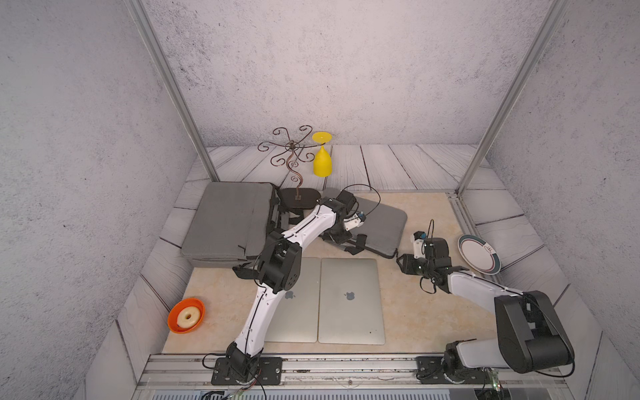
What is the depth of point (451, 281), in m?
0.638
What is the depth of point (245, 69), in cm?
85.4
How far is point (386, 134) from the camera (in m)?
1.044
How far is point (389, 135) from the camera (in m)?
1.050
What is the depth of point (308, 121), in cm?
100.3
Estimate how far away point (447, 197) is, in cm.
123.7
